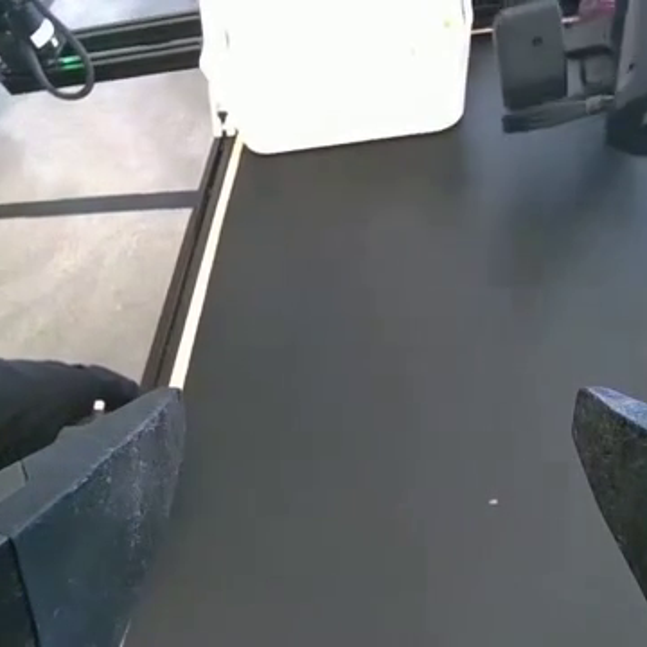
From the fingertips, how far forward (along the gripper axis) is the white basket @ [335, 72]? (Unit: inches) A rough figure will do. Say it as you would aloud.
Fifteen inches.
On which side, left or right, of the fingers is the white basket @ [335, 72]?
Left.
Teleop check: in the wrist view, should I jog up or down to line up with the white basket @ [335, 72], and how far? (Unit: inches) A rough figure will do. Say it as you would aloud.
Three inches up.
